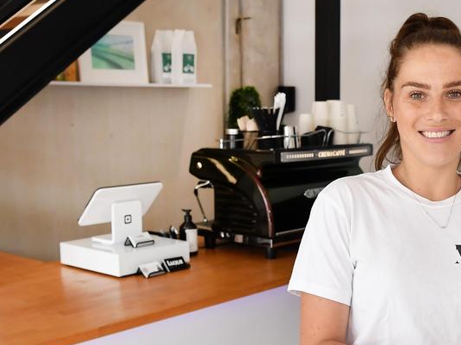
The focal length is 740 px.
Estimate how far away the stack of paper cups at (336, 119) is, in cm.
379.9
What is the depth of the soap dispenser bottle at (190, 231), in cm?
340.8
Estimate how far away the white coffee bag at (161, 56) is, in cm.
513.7
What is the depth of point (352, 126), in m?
3.863
